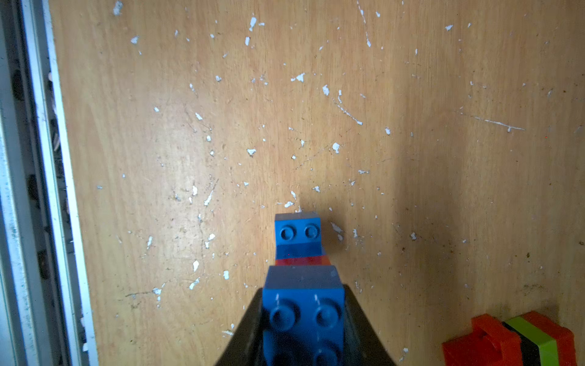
Euclidean distance to the blue brick at x=297, y=227 from fingertips (mm) = 43
